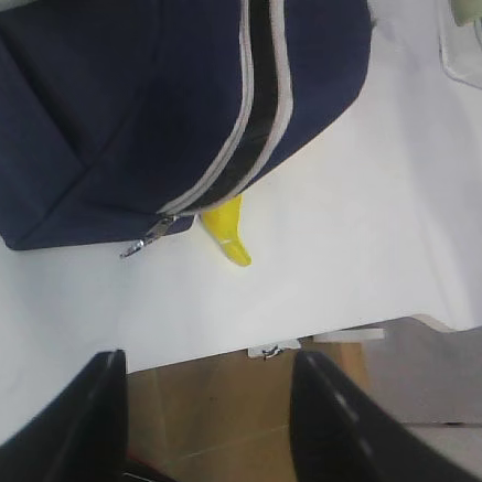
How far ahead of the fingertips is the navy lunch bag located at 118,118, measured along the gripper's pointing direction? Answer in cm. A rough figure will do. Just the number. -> 13
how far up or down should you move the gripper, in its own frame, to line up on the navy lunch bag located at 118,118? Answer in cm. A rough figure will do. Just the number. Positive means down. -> -4
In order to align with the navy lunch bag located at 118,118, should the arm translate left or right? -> left
